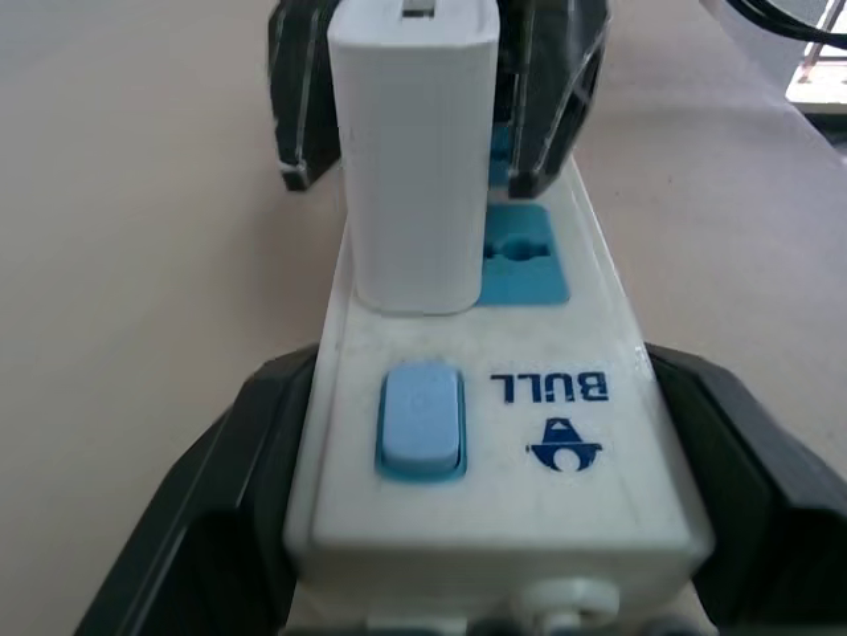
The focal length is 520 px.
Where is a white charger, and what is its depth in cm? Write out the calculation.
Pixel: (412, 153)
Endpoints: (342, 157), (489, 157)
Size in pixels = 489 - 342 = 147 px
Real size ~ 2.2 cm
Depth = focal length * real size / size in pixels = 520 * 2.2 / 147 = 7.8 cm
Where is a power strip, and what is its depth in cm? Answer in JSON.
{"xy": [524, 437], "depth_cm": 7.6}
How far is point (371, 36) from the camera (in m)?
0.068
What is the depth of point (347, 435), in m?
0.076
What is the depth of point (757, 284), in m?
0.139
